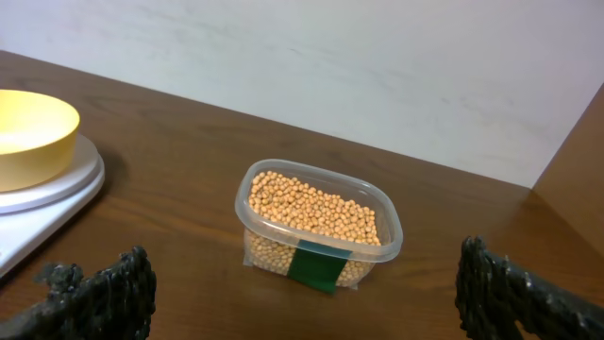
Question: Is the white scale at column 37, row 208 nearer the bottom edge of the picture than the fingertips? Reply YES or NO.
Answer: NO

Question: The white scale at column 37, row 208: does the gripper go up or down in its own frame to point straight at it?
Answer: down

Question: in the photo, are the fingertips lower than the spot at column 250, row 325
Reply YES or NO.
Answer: NO

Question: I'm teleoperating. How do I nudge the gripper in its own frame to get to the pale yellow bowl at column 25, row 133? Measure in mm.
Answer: left 275, down 23 and forward 217

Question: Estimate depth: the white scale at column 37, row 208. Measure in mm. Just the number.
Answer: 264

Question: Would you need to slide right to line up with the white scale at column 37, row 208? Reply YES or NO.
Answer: NO

